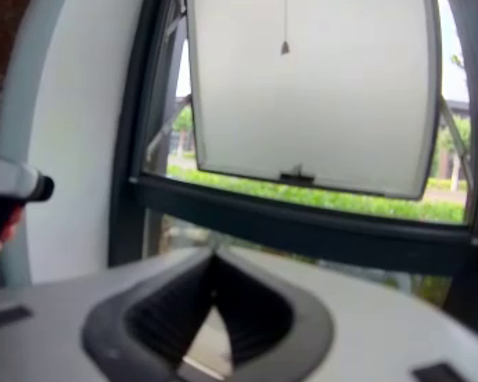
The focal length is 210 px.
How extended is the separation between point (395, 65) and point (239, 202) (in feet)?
1.924

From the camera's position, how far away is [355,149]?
0.616 m

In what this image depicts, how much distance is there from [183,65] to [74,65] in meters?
0.428

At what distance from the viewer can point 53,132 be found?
368 mm

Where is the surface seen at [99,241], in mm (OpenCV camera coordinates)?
(-425, 174, 569)

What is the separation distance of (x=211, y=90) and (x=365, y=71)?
531 mm

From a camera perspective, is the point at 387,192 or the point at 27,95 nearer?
the point at 27,95

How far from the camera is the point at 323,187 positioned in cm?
66.2

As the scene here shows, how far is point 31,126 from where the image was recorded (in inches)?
12.51

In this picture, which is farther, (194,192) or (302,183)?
(302,183)

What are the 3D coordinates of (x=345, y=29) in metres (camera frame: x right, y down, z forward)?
(0.332, -0.450, 0.469)

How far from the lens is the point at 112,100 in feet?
1.648

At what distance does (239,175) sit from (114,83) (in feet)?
1.738

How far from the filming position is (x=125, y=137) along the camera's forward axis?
54.5cm

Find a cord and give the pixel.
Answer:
(286,7)

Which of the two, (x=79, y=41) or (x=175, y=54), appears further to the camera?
(x=175, y=54)

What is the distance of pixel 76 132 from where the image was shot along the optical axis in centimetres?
42.7

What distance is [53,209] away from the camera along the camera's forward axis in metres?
0.413
